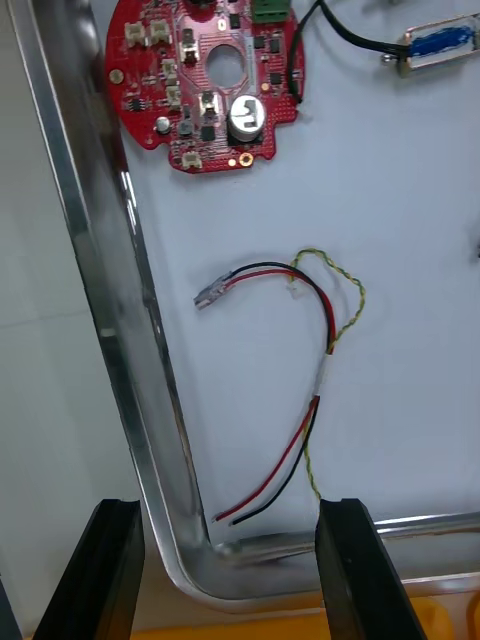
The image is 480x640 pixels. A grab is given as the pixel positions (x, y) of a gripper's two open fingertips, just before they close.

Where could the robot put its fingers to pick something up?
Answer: [[205, 105], [283, 137]]

